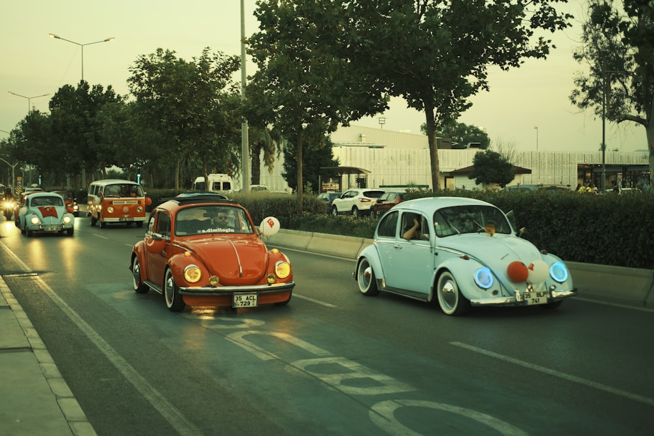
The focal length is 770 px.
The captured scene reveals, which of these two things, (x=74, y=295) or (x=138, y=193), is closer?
(x=74, y=295)

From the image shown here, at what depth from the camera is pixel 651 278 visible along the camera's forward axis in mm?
11047

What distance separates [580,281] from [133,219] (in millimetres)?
24097

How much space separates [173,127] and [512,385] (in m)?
31.9

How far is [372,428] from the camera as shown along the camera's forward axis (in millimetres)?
5355

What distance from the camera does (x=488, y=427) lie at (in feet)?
17.5

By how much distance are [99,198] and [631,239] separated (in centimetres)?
2559

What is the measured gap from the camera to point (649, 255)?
12.3 metres

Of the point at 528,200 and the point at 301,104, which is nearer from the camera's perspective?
the point at 528,200

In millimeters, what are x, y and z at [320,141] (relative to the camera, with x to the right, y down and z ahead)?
(-249, -3065, 30750)

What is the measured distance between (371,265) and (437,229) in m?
1.57

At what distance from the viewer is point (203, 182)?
57.9 m

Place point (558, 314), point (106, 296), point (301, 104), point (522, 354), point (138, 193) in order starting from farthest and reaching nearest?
point (138, 193)
point (301, 104)
point (106, 296)
point (558, 314)
point (522, 354)

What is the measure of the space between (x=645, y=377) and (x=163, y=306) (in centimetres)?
682

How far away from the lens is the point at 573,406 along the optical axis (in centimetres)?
587

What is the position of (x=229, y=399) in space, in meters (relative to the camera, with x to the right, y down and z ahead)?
(-0.78, 1.45, 6.14)

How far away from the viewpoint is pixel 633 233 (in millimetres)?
12562

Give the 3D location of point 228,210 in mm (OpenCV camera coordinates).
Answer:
(-1516, -121, 11828)

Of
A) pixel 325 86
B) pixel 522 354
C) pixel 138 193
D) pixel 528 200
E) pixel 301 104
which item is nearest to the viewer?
pixel 522 354

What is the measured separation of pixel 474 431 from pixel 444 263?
16.6 feet

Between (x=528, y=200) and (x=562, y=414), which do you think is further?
(x=528, y=200)

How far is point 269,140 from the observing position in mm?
56625

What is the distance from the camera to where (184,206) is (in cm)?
1173
